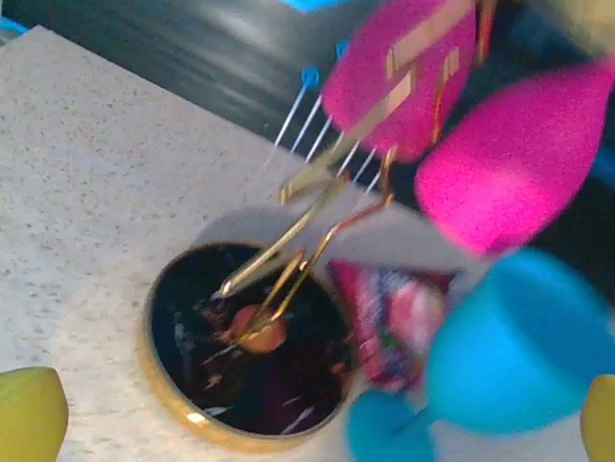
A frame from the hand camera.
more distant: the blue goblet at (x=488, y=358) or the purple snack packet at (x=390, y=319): the purple snack packet
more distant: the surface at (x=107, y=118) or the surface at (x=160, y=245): the surface at (x=107, y=118)
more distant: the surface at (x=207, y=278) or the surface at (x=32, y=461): the surface at (x=207, y=278)
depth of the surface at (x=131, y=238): 0.390 metres
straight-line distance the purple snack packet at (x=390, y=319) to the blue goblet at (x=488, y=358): 0.165 metres
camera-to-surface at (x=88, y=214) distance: 0.388 metres
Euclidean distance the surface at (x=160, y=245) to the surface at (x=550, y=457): 0.356 metres
